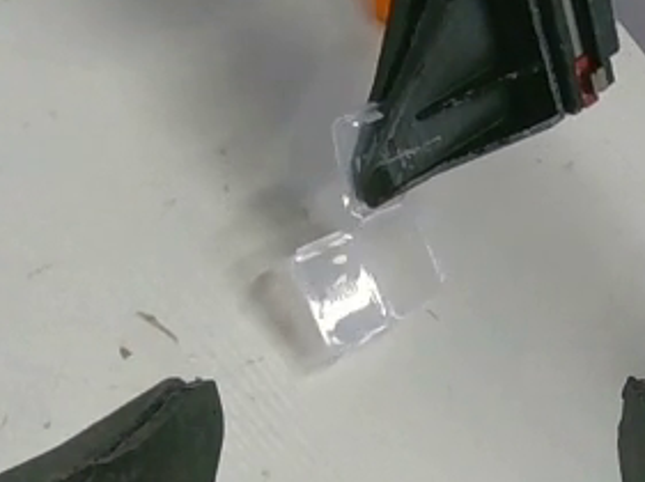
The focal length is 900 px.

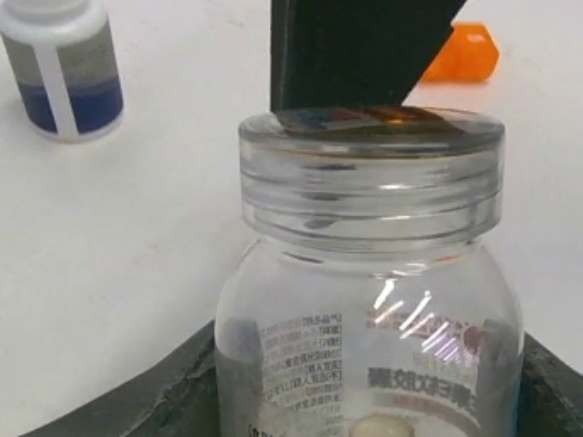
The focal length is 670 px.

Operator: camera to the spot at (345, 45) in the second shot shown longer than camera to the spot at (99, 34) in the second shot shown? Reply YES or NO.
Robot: NO
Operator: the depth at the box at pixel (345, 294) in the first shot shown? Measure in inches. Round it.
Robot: ~14 inches
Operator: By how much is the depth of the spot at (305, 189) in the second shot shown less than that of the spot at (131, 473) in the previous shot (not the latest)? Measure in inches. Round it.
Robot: 1 inch
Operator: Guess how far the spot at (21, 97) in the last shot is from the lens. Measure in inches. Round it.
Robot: ~16 inches
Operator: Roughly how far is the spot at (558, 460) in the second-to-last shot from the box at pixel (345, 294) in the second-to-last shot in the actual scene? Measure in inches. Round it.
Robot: ~5 inches
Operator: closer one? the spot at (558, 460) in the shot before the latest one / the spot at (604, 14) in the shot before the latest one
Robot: the spot at (604, 14) in the shot before the latest one
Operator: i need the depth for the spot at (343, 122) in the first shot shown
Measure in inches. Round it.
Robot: ~13 inches
